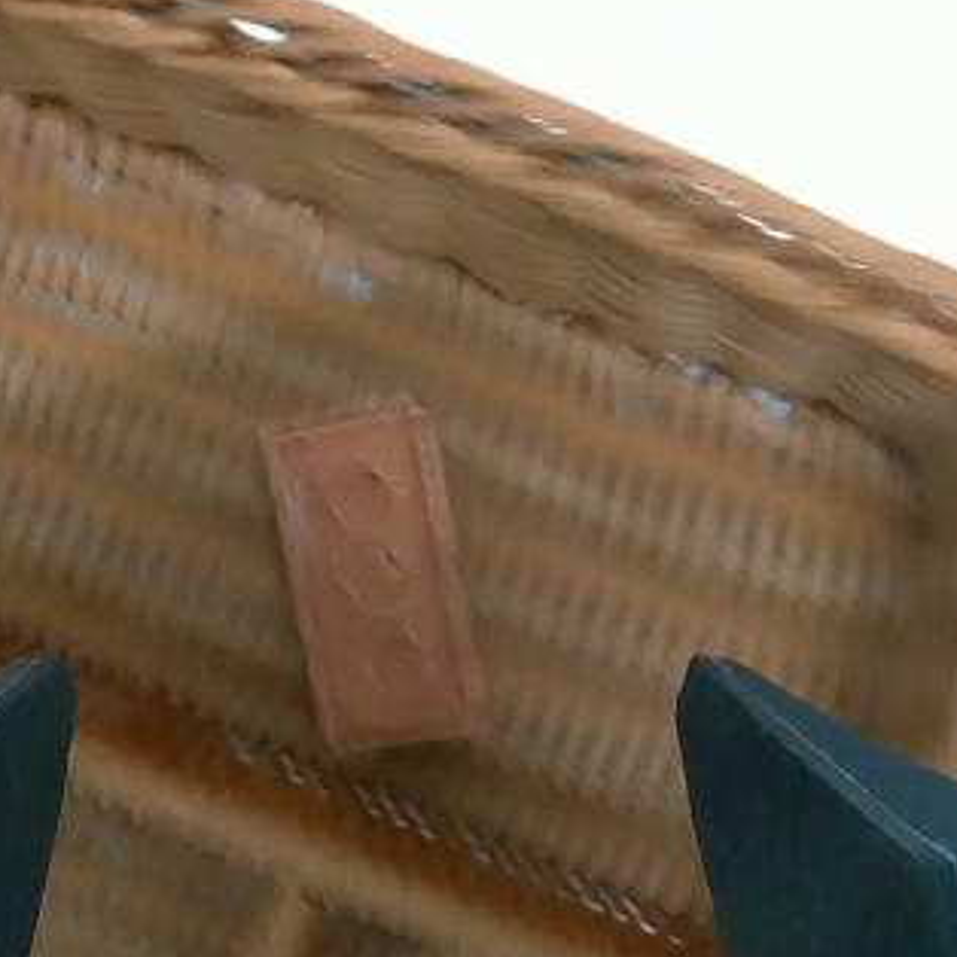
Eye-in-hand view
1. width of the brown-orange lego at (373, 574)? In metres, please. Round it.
About 0.03 m
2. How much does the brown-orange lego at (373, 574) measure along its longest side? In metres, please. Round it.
About 0.07 m
